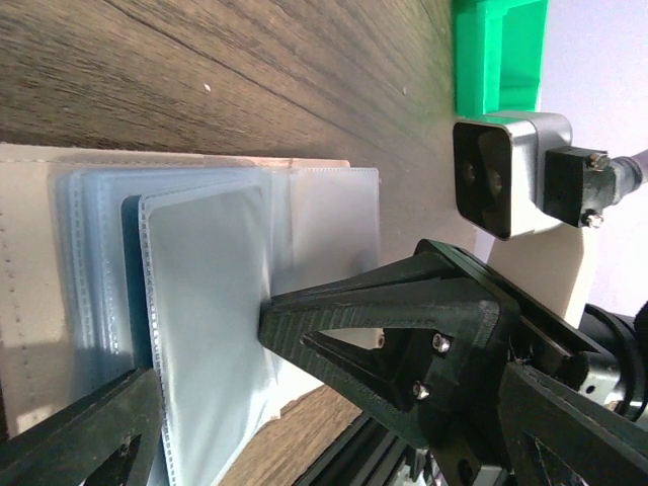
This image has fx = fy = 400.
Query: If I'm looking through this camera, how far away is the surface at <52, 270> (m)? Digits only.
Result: 0.080
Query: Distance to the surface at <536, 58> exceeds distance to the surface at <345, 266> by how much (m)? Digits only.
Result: 0.309
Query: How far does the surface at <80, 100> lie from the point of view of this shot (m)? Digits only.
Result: 0.089
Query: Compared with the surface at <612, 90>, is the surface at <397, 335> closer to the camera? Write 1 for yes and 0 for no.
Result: 1
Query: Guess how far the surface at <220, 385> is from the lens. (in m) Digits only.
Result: 0.120
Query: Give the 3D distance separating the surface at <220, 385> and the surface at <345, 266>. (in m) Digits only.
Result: 0.089
